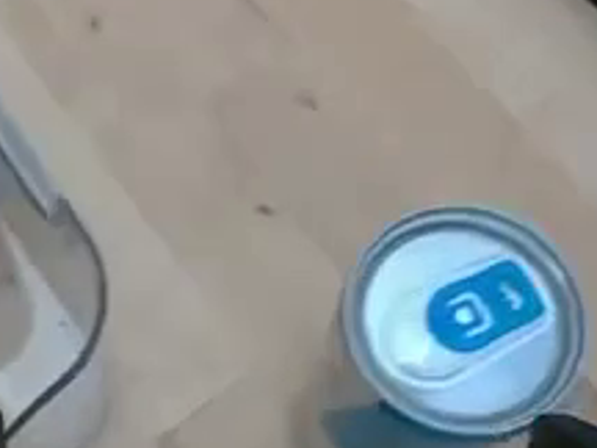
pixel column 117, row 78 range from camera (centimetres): 36.5
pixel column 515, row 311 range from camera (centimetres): 19.8
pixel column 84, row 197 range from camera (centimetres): 34.4
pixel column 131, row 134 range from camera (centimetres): 35.5
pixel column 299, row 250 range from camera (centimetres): 34.1
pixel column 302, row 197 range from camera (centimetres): 35.0
